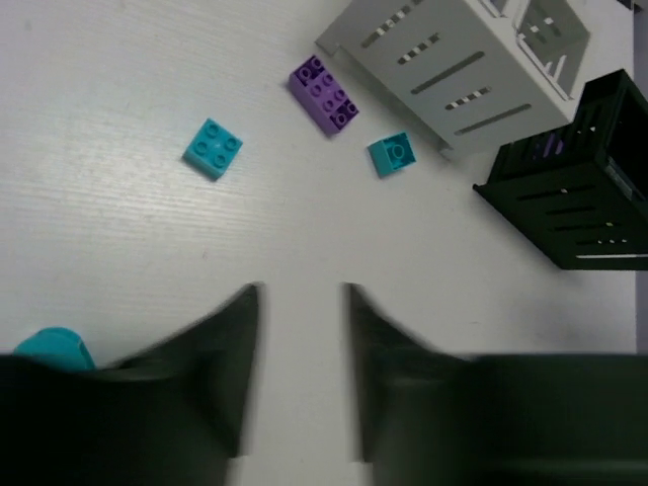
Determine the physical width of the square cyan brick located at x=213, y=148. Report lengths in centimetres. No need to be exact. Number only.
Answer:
3
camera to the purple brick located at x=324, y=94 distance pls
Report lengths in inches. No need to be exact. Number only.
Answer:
13
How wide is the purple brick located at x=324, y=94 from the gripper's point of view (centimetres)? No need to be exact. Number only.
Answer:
4
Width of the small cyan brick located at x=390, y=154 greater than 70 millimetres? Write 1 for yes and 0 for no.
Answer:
0
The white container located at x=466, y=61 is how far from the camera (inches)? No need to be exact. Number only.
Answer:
12
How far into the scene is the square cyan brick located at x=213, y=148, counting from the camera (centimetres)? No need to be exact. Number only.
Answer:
29
